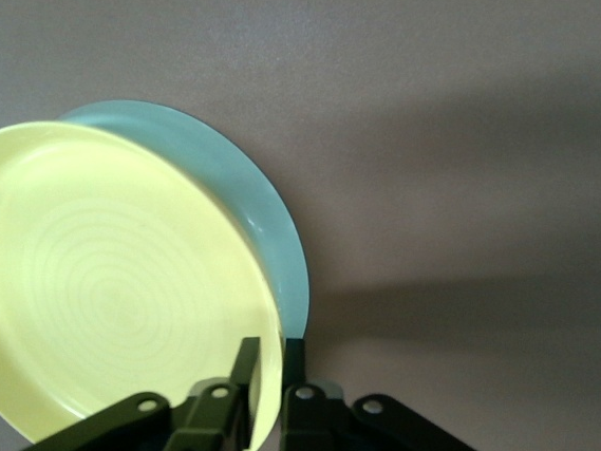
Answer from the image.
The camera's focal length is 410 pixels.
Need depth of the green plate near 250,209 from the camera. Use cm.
approximately 18.3 cm

